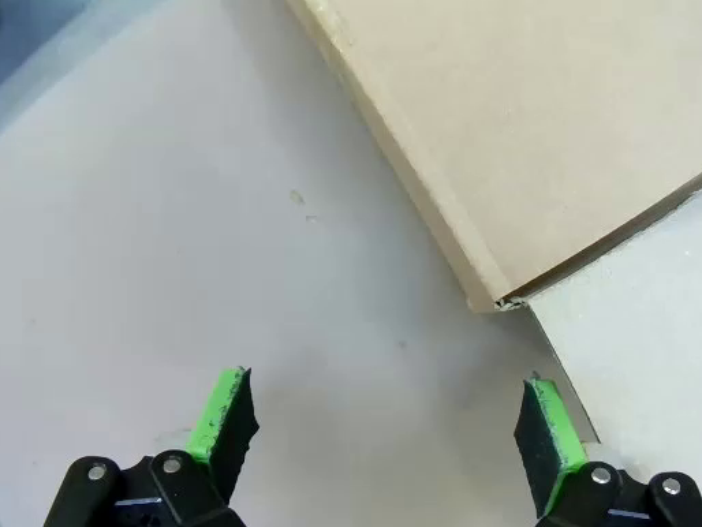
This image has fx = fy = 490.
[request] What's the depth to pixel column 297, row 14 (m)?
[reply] 0.248 m
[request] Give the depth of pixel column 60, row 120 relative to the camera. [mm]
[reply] 291 mm
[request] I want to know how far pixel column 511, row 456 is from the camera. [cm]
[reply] 22.8 cm
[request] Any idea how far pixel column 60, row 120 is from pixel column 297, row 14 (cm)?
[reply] 18.0 cm
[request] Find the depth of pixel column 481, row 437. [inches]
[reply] 9.1 in
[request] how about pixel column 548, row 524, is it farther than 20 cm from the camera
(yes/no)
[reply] No
